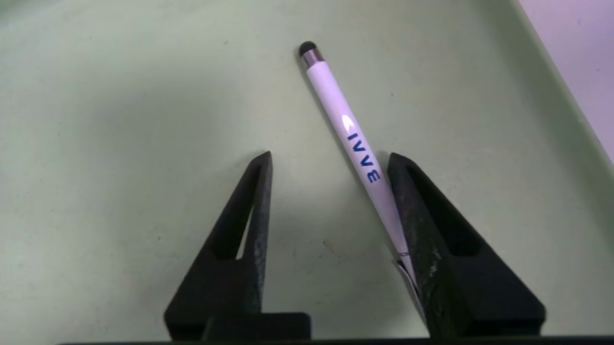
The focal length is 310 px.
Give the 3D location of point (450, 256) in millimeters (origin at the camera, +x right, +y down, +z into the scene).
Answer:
(38, 22, 82)

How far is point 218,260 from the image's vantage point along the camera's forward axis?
0.280 ft

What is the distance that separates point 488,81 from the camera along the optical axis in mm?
127

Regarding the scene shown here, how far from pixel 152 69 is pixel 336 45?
0.256ft

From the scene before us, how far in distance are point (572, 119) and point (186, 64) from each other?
0.526 ft

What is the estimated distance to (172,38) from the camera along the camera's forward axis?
0.131 m

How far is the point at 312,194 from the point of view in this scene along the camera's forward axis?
0.127m

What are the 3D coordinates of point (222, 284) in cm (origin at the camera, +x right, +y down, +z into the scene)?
(-2.1, 2.8, 7.8)

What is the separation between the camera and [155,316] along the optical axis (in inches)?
5.01

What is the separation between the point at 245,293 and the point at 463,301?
0.052 m

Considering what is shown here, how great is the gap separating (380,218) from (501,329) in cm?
6.2

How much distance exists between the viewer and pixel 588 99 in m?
0.128

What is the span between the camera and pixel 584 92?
128 mm

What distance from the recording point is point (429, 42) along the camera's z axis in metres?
0.128

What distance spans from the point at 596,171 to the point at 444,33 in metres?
0.082

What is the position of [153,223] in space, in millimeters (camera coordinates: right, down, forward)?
(-64, 20, 128)

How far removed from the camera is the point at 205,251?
87 millimetres

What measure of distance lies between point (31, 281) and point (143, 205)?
0.057 m
